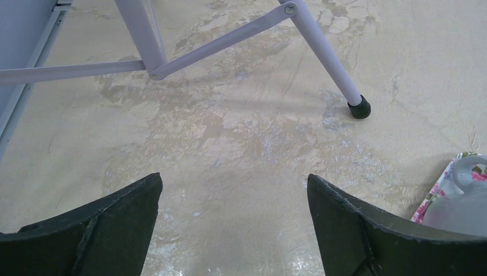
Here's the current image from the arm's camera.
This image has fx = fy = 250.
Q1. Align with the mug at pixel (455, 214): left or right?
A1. That's right.

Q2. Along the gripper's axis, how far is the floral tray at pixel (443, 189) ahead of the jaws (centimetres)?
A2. Roughly 4 cm.

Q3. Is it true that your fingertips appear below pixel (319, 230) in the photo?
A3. No.

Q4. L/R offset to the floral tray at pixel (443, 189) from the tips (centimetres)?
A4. Roughly 19 cm right.

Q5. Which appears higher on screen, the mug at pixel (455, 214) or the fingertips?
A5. The fingertips are higher in the camera image.

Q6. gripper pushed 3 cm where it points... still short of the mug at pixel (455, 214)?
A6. No

